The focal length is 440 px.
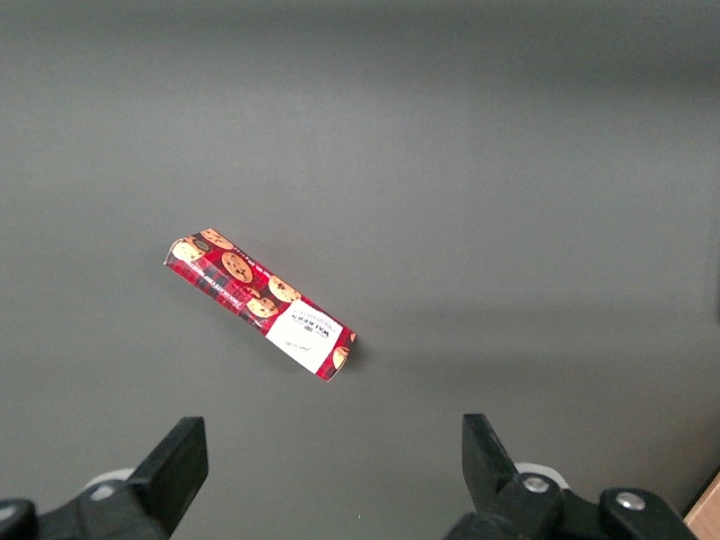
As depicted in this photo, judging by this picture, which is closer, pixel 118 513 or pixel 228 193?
pixel 118 513

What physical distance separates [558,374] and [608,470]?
16.8 centimetres

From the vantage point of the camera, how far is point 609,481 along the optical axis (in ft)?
2.000

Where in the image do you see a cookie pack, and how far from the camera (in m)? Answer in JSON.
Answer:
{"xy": [259, 305], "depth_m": 0.495}

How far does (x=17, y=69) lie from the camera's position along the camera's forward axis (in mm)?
523

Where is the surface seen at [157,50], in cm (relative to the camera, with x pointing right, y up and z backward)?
(-23.7, 25.7, -51.7)

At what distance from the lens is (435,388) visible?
580 mm

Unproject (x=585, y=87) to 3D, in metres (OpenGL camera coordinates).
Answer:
(0.266, 0.215, -0.516)

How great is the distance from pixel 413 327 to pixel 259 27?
40.4cm

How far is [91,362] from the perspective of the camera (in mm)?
575

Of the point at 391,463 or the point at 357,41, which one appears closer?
the point at 357,41

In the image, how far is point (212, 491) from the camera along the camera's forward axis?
24.22 inches

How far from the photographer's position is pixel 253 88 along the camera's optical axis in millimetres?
523

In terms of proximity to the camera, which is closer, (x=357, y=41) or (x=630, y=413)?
(x=357, y=41)

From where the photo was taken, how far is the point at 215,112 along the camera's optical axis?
0.528m

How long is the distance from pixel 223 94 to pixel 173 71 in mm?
63

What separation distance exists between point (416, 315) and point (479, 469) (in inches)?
17.62

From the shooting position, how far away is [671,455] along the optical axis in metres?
0.594
